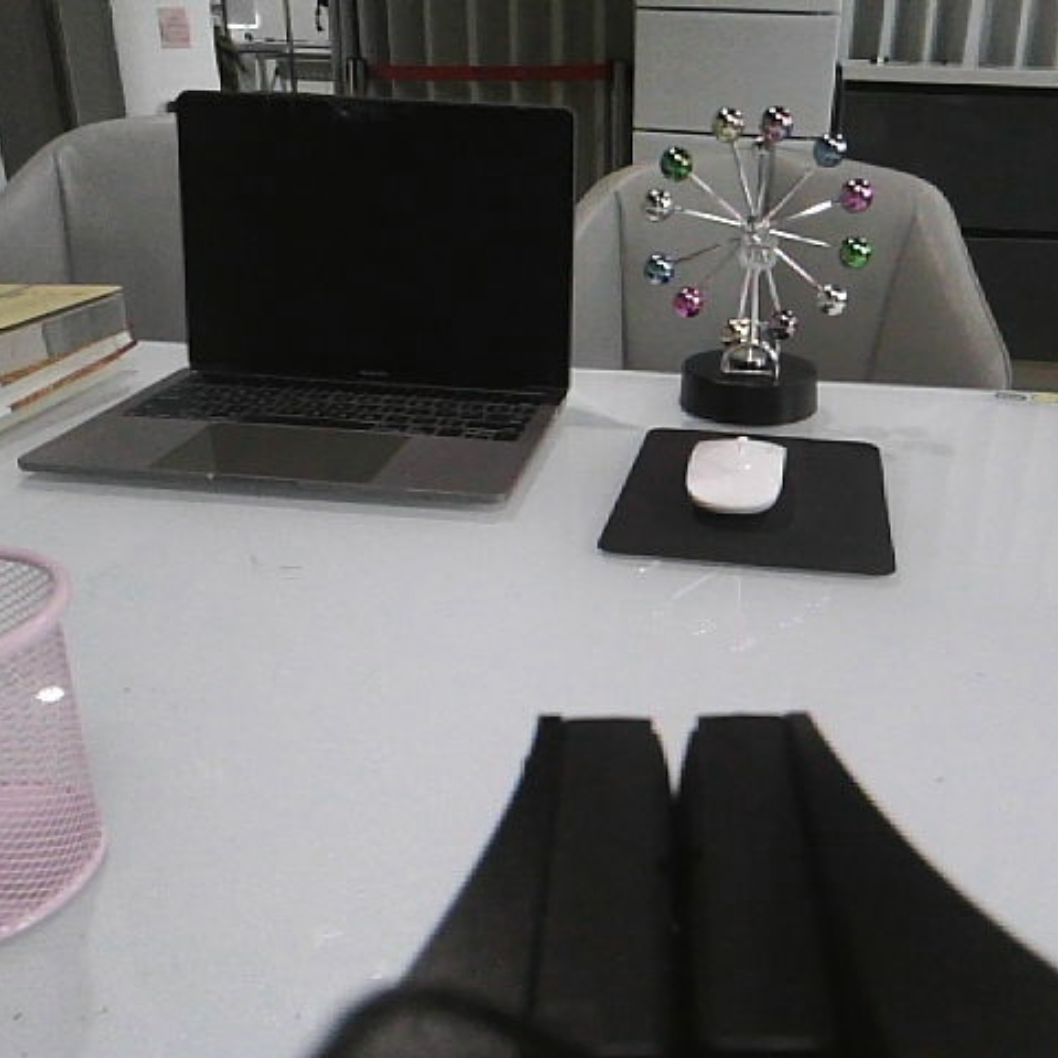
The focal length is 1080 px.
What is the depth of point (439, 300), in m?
0.82
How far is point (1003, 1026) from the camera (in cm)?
7.0
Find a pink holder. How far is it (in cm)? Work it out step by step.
Pixel: (29, 816)
Edges: (31, 554), (31, 922)
Size in the image = 922 − 554 = 368 px
Real size ≈ 11.6 cm
Depth = focal length × real size / size in the image = 1080 × 11.6 / 368 = 34.0 cm
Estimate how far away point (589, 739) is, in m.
0.11
